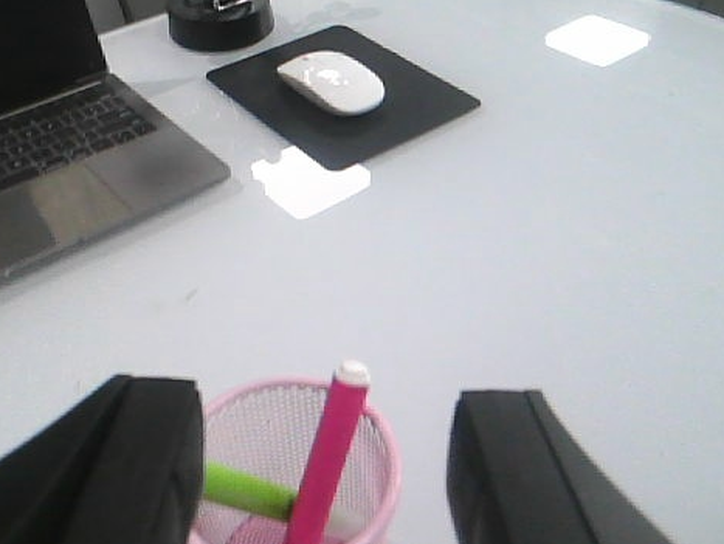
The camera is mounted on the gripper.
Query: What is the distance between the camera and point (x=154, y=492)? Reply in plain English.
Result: Around 3.5 inches.
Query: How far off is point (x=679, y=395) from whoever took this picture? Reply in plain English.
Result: It's 17.1 inches away.
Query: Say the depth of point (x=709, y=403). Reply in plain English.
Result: It's roughly 16.9 inches from the lens.
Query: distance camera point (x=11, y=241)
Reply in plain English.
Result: I'd say 20.4 inches.
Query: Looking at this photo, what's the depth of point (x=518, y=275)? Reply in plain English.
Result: 19.9 inches from the camera.
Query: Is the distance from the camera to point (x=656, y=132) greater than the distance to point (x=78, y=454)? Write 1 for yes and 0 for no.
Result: 1
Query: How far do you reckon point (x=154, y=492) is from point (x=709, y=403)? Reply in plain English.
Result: It's about 16.0 inches.
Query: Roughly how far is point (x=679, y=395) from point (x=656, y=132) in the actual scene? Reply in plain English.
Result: Around 10.6 inches, point to point.
